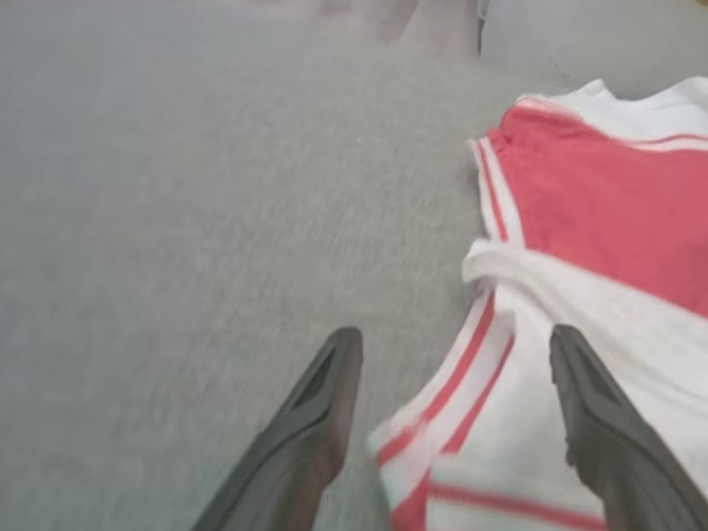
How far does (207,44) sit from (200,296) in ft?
0.70

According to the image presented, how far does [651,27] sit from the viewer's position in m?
0.67

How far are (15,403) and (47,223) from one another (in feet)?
0.22

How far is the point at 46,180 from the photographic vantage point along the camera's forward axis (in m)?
0.20

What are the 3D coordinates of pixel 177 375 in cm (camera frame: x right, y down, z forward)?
(-4.7, 3.0, 14.0)

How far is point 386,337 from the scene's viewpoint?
0.15 meters

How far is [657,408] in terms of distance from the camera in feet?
0.40

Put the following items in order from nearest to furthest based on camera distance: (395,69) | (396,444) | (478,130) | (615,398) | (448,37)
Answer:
(615,398)
(396,444)
(478,130)
(395,69)
(448,37)

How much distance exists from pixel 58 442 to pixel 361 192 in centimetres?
12.8

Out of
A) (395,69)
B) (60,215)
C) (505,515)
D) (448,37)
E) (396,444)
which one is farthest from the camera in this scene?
(448,37)

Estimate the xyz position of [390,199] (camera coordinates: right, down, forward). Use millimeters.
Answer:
(15, -27, 201)

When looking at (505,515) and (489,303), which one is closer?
(505,515)

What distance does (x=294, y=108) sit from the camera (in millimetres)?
255

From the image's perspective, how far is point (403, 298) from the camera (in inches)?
6.35

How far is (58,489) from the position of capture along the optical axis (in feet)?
0.39

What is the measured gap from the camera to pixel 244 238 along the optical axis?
0.18 metres

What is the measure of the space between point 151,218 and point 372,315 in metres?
0.09

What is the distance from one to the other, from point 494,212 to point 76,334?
5.70 inches

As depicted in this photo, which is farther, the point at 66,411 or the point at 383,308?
the point at 383,308

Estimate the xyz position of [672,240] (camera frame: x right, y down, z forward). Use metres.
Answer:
(0.134, -0.012, 0.185)

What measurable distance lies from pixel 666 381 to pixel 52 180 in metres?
0.22

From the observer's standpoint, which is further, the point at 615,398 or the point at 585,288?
the point at 585,288

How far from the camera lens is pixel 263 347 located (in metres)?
0.15
